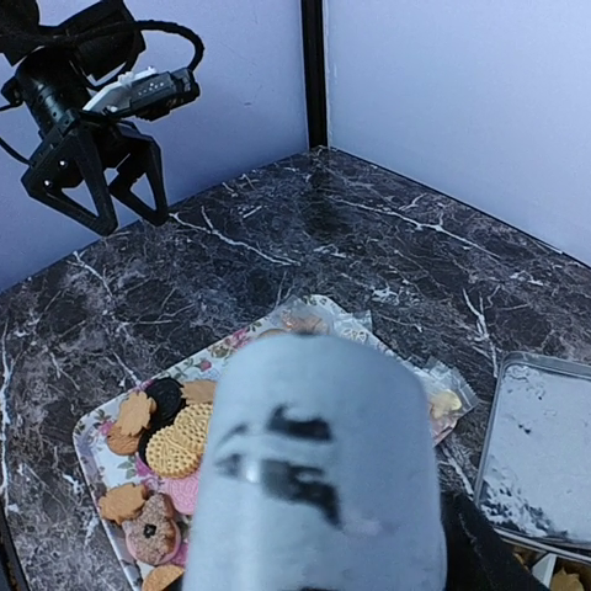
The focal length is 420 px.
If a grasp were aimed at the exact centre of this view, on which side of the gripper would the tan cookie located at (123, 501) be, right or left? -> left
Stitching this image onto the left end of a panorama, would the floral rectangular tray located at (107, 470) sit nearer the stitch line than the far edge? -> no
